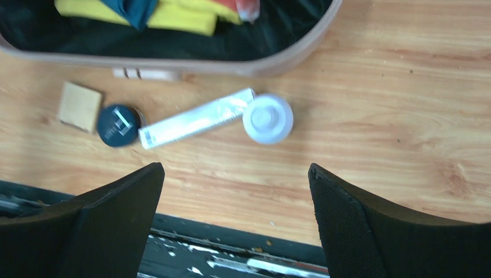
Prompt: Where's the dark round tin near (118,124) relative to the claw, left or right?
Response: I'd say left.

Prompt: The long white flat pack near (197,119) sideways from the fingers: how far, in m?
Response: Best guess: 0.05 meters left.

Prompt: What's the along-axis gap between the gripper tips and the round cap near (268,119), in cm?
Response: Approx. 6 centimeters.

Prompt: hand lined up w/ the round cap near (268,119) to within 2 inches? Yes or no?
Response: Yes

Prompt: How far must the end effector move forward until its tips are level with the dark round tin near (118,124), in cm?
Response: 16 centimeters forward.

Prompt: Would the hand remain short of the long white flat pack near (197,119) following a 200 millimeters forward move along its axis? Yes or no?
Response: No

